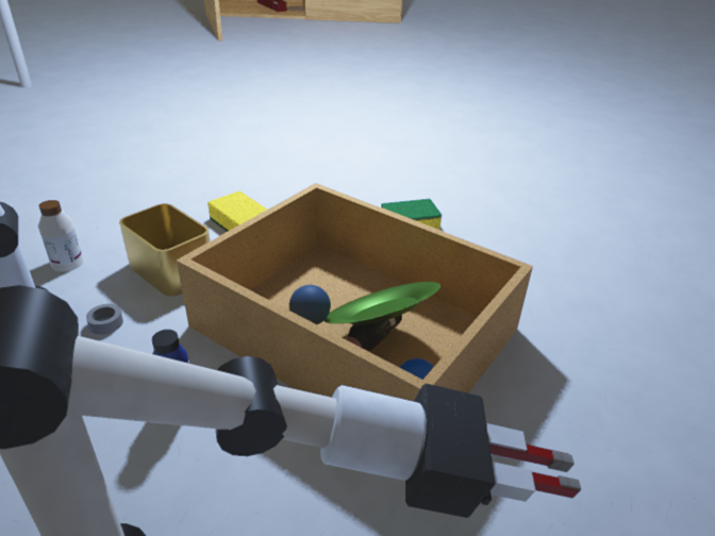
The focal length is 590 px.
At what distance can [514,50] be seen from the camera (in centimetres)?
220.2

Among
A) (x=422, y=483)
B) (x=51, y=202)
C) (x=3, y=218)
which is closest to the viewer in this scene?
(x=422, y=483)

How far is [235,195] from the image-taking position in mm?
1136

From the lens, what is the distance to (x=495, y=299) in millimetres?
763

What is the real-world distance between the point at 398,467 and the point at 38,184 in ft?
3.505

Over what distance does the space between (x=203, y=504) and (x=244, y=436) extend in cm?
23.8

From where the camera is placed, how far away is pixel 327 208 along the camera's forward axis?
1.009m

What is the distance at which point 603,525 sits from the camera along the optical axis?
2.083ft

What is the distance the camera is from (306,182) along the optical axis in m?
1.271

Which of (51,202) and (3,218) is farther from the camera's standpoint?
(51,202)

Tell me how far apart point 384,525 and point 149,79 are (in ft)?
5.132

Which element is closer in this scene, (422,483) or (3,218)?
(422,483)

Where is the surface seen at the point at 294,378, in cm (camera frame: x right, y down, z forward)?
(-8.3, 14.5, 77.5)

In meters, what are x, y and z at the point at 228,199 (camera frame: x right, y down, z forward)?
(-0.245, -0.130, 1.122)

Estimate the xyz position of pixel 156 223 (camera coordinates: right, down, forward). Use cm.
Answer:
(-34.2, -7.5, 101.4)

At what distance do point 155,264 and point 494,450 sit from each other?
1.990 ft

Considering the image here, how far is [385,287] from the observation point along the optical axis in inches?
38.18

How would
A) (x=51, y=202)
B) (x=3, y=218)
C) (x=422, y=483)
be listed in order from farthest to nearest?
(x=51, y=202) → (x=3, y=218) → (x=422, y=483)

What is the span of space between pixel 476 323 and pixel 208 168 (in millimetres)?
810

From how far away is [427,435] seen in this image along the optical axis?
0.482 metres

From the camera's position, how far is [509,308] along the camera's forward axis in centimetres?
80.3

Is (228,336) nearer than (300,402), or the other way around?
(300,402)

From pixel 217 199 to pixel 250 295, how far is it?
42.0cm
